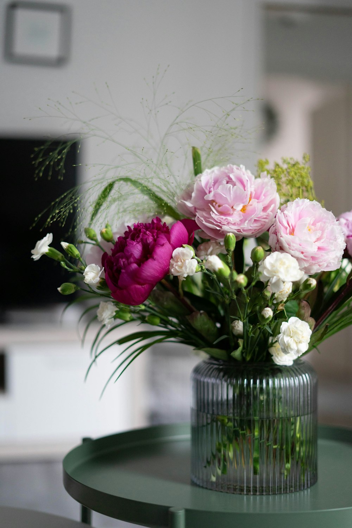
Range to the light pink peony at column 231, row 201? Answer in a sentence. Seen from the camera, the light pink peony at column 231, row 201 lies at a depth of 104.0 centimetres.
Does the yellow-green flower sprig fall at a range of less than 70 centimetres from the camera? no
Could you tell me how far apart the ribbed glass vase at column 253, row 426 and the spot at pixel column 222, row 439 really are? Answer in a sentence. The Euclidean distance from the ribbed glass vase at column 253, row 426 to the spot at pixel column 222, row 439 measures 4.2 centimetres.
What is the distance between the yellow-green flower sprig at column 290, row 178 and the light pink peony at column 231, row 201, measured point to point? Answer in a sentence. The Euclidean distance from the yellow-green flower sprig at column 290, row 178 to the light pink peony at column 231, row 201 measures 15.4 centimetres.
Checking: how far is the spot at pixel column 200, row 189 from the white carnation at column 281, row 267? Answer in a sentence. The spot at pixel column 200, row 189 and the white carnation at column 281, row 267 are 14.6 centimetres apart.
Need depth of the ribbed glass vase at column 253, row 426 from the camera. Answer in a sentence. The distance between the camera and the ribbed glass vase at column 253, row 426 comes out to 107.5 centimetres.
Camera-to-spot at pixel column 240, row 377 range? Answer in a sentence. The distance between the camera and the spot at pixel column 240, row 377 comes out to 108.7 centimetres.
